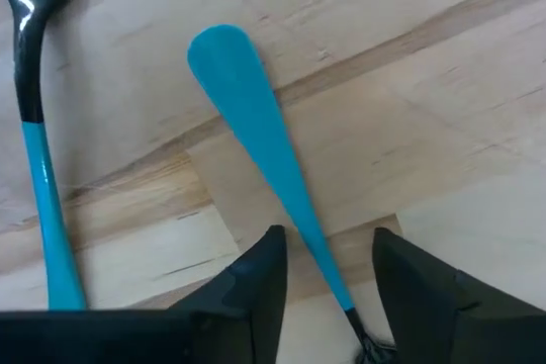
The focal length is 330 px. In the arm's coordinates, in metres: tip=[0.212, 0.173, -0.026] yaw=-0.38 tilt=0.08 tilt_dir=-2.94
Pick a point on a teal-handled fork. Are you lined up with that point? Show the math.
Teal-handled fork: at (290, 186)
Where the gripper would land: (331, 242)
Error right in the image ≈ -0.011 m
Error up in the image ≈ 0.029 m
Image right, in the arm's axes = (cos(yaw), sin(yaw)) = (cos(-0.38), sin(-0.38)) = (0.929, -0.371)
Image up, in the arm's axes = (-sin(yaw), cos(yaw)) = (0.371, 0.929)
Move = error right × image right + error up × image up = -0.011 × (0.929, -0.371) + 0.029 × (0.371, 0.929) = (0.001, 0.031) m
New position = tip + move = (0.212, 0.173) + (0.001, 0.031) = (0.213, 0.204) m
Distance to move = √(0.001² + 0.031²) = 0.031 m
Lined up (within 0.02 m)? 0.031 ≥ 0.02, so no
